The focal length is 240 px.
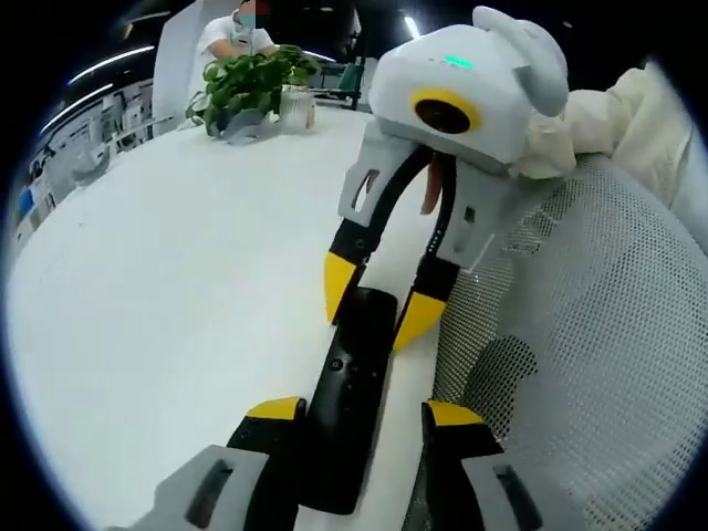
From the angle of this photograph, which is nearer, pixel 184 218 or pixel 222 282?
pixel 222 282

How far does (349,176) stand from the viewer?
0.132 metres

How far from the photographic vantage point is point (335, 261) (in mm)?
144

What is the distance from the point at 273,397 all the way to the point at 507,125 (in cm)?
17.8

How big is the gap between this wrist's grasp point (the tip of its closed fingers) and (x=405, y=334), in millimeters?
41

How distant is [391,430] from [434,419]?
0.168 feet

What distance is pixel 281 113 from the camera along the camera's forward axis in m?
0.460

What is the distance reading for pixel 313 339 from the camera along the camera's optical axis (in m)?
0.154

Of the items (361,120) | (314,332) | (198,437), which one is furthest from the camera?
(361,120)

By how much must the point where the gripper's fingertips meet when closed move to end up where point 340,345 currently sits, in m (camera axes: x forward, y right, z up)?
(0.019, -0.014, 0.011)

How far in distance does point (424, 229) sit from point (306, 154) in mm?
285

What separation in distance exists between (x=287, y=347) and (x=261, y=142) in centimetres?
49.7

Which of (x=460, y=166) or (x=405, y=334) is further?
(x=405, y=334)

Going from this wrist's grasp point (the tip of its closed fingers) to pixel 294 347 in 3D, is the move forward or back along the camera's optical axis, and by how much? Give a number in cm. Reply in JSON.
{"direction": "forward", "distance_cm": 2.2}

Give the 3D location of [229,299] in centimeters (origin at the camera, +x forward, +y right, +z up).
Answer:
(15.8, -10.5, -1.2)

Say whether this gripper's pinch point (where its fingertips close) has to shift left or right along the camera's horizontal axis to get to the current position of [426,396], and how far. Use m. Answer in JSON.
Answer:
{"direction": "right", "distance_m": 0.043}

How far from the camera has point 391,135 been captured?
0.113m

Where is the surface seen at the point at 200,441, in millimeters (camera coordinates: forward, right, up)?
(87, -97, -92)

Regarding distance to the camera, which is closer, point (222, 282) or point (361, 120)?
point (222, 282)

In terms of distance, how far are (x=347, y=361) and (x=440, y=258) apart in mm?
82

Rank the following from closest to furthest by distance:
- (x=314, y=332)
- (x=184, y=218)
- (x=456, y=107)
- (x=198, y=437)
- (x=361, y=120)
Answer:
(x=456, y=107), (x=198, y=437), (x=314, y=332), (x=184, y=218), (x=361, y=120)

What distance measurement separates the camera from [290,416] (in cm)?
8.1

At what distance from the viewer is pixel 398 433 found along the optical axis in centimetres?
12.0

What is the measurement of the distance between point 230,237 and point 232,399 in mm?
157

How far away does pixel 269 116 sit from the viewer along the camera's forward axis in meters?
0.451

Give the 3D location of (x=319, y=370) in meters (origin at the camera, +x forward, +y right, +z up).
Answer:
(0.140, -0.030, -0.055)

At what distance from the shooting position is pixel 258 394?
11.9cm
